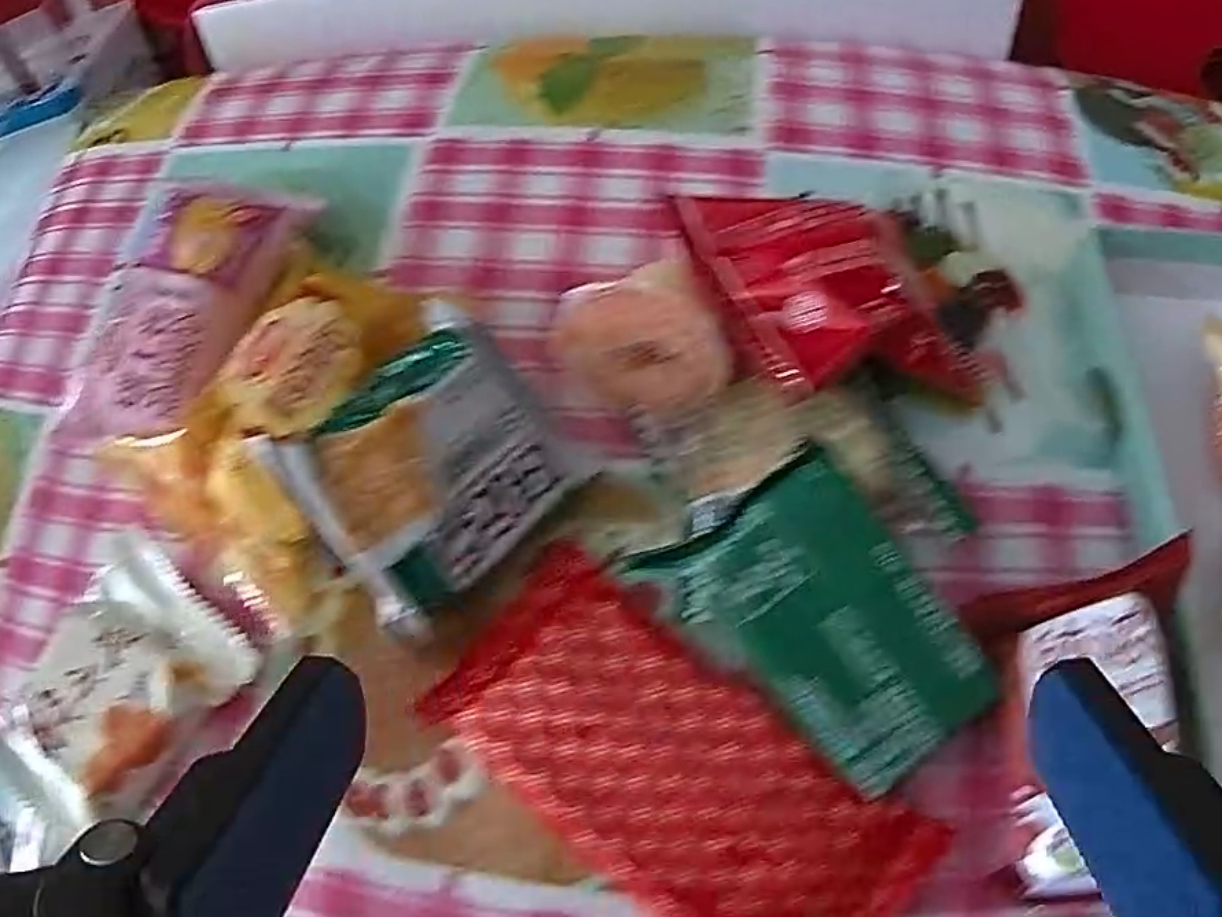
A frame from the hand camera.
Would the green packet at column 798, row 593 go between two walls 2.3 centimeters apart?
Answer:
Nope
